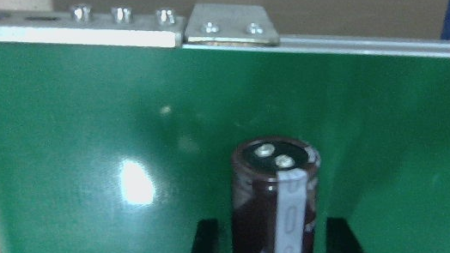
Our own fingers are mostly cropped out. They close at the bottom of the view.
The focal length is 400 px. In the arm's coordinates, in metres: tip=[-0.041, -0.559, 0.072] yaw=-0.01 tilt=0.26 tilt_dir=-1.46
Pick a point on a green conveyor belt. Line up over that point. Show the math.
Green conveyor belt: at (409, 134)
Spot straight below the gripper: (270, 242)
Error right in the image ~ 0.054 m
Error up in the image ~ 0.043 m
Image right, in the arm's axes = (cos(yaw), sin(yaw)) = (cos(-0.01), sin(-0.01)) = (1.000, -0.010)
Image up, in the arm's axes = (-sin(yaw), cos(yaw)) = (0.010, 1.000)
Move = error right * image right + error up * image up = 0.054 * (1.000, -0.010) + 0.043 * (0.010, 1.000) = (0.054, 0.042) m
Goal = tip + move = (-0.041, -0.559) + (0.054, 0.042) = (0.013, -0.517) m
Distance to move = sqrt(0.054**2 + 0.042**2) = 0.068 m
Lined up before the move (within 0.02 m)? 0.068 >= 0.02, so no
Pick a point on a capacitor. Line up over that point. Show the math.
Capacitor: at (275, 227)
Spot straight below the gripper: (270, 242)
Error right in the image ~ -0.001 m
Error up in the image ~ 0.026 m
Image right, in the arm's axes = (cos(yaw), sin(yaw)) = (cos(-0.01), sin(-0.01)) = (1.000, -0.010)
Image up, in the arm's axes = (-sin(yaw), cos(yaw)) = (0.010, 1.000)
Move = error right * image right + error up * image up = -0.001 * (1.000, -0.010) + 0.026 * (0.010, 1.000) = (-0.001, 0.026) m
Goal = tip + move = (-0.041, -0.559) + (-0.001, 0.026) = (-0.042, -0.533) m
Distance to move = sqrt((-0.001)**2 + 0.026**2) = 0.026 m
Lined up before the move (within 0.02 m)? 0.026 >= 0.02, so no
